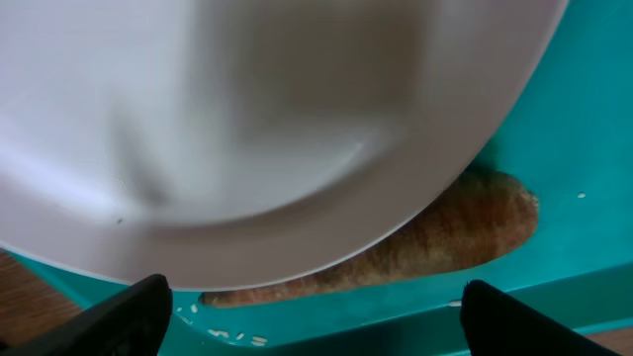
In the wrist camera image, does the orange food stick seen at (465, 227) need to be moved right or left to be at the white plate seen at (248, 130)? left
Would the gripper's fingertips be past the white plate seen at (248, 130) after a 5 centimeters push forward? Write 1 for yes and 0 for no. 1
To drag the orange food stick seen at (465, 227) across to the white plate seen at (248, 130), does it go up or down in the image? up
